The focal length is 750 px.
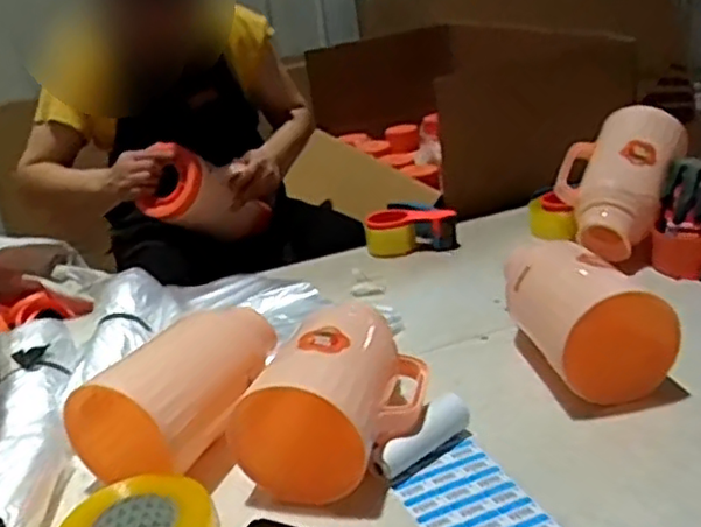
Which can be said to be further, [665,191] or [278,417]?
[665,191]

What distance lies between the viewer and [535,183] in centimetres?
169.8

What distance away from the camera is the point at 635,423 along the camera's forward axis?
0.783 meters

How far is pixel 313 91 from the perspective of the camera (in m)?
2.052

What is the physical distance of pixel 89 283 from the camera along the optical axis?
1.870 metres

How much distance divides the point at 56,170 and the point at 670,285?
1.071 meters

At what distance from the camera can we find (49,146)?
1432 mm

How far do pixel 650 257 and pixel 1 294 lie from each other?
1.698m

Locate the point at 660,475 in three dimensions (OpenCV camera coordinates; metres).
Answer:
(0.305, 0.208, 0.729)

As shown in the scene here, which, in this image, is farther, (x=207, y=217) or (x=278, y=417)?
(x=207, y=217)

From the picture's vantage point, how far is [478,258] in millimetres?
1291

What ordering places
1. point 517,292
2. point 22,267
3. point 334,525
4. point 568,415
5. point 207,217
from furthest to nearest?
1. point 22,267
2. point 207,217
3. point 517,292
4. point 568,415
5. point 334,525

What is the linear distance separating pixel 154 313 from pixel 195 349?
0.860 feet

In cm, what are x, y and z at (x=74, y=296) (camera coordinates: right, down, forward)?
(-67.7, 8.2, 185.6)

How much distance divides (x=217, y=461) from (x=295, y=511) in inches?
6.71

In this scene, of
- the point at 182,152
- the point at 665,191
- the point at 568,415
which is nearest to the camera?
the point at 568,415

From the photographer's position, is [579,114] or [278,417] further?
[579,114]

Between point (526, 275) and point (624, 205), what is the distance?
291mm

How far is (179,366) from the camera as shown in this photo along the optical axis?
84.1 cm

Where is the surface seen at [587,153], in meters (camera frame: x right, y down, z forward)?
(0.378, -0.175, 1.208)

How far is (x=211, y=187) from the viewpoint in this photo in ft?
4.554

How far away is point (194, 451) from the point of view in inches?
32.08

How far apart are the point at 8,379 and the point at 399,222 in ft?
2.113
